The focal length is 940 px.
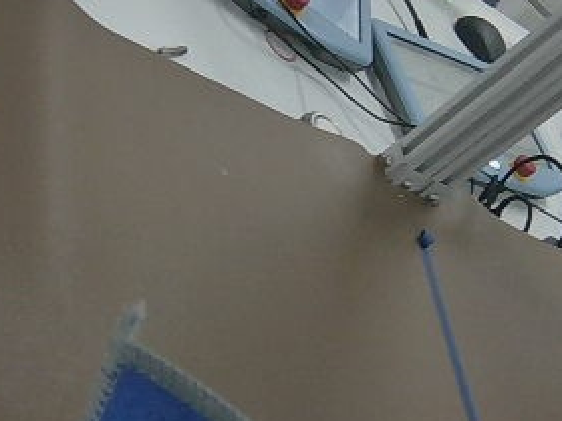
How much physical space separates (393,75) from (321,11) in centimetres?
11.8

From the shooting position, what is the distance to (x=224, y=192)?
2.118 ft

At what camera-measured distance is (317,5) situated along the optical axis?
1.104 meters

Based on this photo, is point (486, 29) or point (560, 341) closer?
point (560, 341)

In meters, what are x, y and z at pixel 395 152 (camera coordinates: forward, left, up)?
(0.798, -0.098, 0.050)

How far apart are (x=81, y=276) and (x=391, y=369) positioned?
0.245 metres

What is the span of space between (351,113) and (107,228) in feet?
1.835

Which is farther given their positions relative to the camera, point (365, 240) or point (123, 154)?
point (365, 240)

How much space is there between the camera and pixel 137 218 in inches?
22.56

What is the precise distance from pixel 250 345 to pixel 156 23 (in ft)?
1.431

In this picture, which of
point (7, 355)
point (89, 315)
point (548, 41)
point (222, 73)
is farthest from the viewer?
point (222, 73)

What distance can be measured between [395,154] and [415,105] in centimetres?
34.4

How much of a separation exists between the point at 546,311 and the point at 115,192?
459 millimetres

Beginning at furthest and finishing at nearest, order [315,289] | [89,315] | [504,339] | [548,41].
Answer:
[504,339] > [548,41] > [315,289] > [89,315]

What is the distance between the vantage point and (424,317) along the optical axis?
2.362ft

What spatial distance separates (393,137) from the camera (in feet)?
3.578

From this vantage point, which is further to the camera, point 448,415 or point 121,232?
point 448,415

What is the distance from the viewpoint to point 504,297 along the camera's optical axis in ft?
2.703

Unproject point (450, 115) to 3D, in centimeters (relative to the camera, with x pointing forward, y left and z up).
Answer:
(76.6, -13.8, 7.7)

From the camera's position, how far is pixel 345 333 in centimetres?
64.4

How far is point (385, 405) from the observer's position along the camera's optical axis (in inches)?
24.80

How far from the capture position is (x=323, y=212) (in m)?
0.713

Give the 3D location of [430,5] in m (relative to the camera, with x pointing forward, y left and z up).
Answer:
(1.441, -0.230, 0.317)
